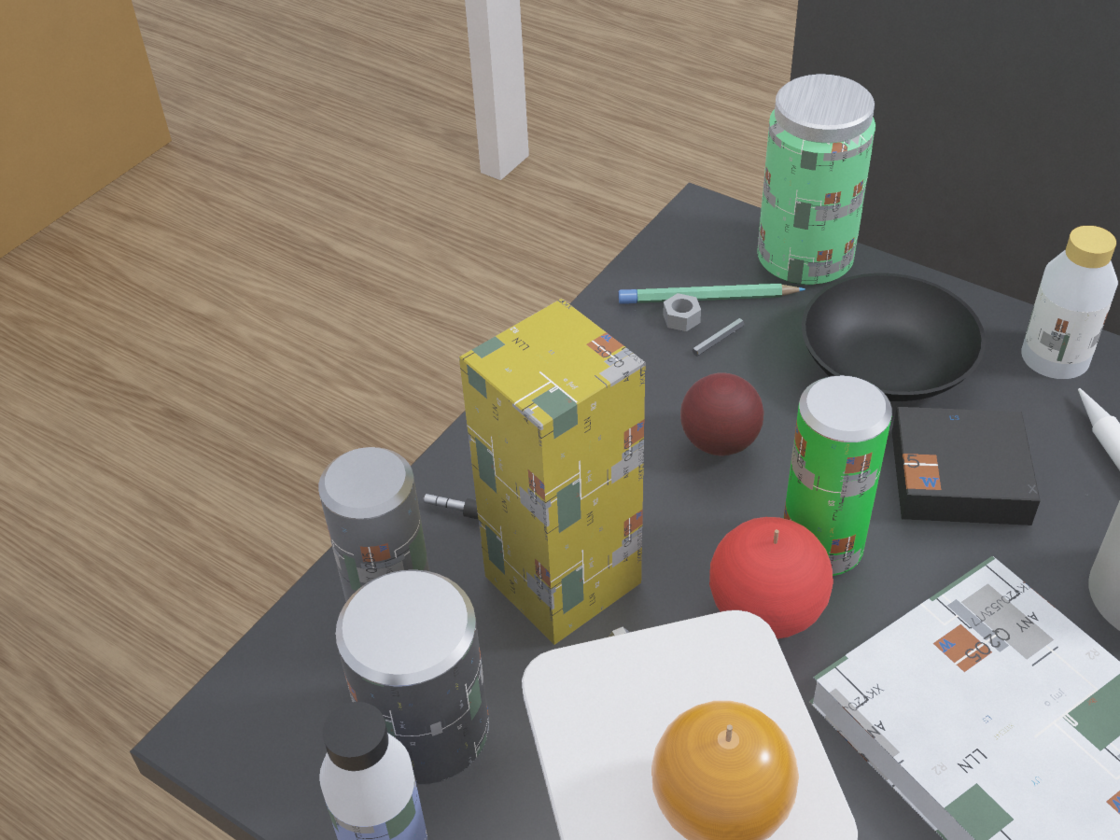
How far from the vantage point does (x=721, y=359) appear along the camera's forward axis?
0.994 metres

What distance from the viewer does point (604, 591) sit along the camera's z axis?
0.826m

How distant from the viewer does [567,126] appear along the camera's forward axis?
2640 millimetres

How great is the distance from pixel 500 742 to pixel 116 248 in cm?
187.7

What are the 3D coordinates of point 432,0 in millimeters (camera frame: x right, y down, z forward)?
(-286, -942, 3003)

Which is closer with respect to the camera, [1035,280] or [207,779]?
[207,779]

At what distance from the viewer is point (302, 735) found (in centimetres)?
78.5

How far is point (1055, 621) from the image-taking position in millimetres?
791

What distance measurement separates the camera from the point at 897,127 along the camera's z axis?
125.1 cm

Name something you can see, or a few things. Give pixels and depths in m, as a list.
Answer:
- box (964, 466): 0.879 m
- can (371, 516): 0.730 m

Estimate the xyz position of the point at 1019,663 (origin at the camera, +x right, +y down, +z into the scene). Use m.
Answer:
(0.265, 0.140, 0.772)

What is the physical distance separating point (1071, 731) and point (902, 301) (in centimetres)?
37.4

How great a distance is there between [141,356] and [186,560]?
459mm

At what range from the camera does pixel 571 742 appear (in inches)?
26.03

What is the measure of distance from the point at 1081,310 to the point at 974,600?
24.4 centimetres

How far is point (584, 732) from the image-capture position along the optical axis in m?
0.665

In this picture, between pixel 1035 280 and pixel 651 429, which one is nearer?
pixel 651 429
